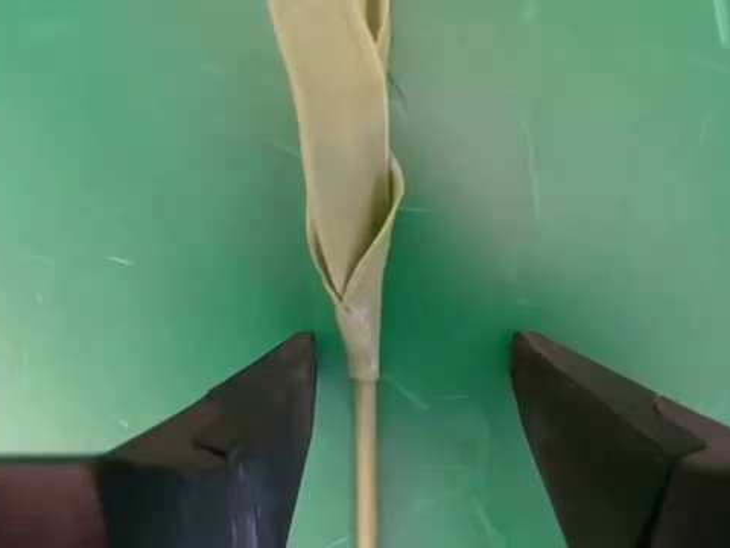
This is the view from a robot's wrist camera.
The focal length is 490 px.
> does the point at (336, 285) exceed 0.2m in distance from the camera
no
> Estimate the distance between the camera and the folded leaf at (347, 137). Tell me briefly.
0.095m, roughly.
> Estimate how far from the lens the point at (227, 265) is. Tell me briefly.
Its depth is about 0.112m.
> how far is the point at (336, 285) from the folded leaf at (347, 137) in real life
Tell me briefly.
Around 0.029m, point to point.
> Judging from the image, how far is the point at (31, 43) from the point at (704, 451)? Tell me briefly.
0.142m
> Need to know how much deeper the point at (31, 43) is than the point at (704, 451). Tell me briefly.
Roughly 0.049m.
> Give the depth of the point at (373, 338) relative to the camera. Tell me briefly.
Its depth is about 0.107m.
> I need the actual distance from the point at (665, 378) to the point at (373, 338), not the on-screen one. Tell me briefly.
About 0.068m, straight-line.
